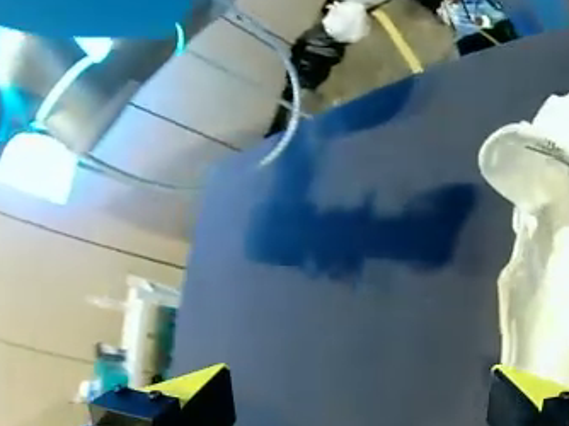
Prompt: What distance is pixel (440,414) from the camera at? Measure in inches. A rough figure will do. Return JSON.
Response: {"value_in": 11}

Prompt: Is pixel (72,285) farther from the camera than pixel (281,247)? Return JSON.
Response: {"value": true}

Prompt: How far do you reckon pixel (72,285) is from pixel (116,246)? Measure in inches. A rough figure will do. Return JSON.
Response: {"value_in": 15}

